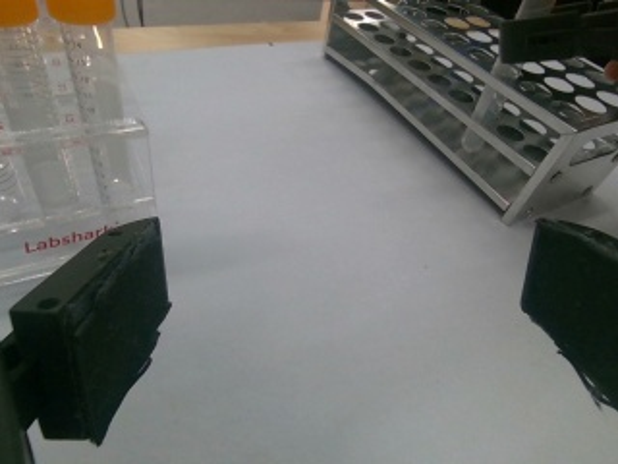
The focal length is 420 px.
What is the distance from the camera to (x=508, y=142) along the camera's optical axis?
0.865 ft

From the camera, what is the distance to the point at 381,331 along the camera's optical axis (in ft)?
0.666

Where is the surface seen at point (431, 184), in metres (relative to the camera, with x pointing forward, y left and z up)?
(0.294, -0.085, 0.033)

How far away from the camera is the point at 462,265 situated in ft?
0.801

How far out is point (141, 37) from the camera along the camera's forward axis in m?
0.419

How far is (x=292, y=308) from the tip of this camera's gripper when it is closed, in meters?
0.100

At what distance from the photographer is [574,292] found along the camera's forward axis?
85 mm

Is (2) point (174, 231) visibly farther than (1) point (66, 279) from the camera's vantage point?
Yes

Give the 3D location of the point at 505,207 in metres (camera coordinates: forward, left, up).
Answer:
(0.275, -0.128, 0.016)

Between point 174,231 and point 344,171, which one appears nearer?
point 174,231

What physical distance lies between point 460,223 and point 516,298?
5.9 centimetres

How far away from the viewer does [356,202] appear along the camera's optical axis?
26.7cm

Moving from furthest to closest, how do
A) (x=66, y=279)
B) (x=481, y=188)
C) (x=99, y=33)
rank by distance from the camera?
(x=481, y=188)
(x=99, y=33)
(x=66, y=279)

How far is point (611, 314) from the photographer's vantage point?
3.05 inches

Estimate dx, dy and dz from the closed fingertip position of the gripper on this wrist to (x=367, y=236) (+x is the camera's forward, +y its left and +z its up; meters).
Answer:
(0.135, -0.027, -0.001)

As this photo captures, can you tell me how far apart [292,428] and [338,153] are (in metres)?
0.192

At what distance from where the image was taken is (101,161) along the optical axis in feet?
0.556

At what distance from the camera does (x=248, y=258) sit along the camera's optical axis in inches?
8.68

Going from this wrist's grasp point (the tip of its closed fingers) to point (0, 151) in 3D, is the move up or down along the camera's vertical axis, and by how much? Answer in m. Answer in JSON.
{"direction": "up", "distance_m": 0.030}

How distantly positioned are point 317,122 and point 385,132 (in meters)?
0.054

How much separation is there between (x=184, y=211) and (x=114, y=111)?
7.8 cm

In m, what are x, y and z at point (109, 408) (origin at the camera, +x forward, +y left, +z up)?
(0.070, 0.034, -0.030)

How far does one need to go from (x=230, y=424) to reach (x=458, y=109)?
0.242m

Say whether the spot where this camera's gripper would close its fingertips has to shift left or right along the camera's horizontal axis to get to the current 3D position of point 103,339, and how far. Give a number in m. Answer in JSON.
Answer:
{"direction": "left", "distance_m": 0.042}

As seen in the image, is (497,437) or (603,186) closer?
(497,437)

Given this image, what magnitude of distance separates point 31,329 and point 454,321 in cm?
19.5

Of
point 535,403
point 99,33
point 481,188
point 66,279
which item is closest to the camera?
point 66,279
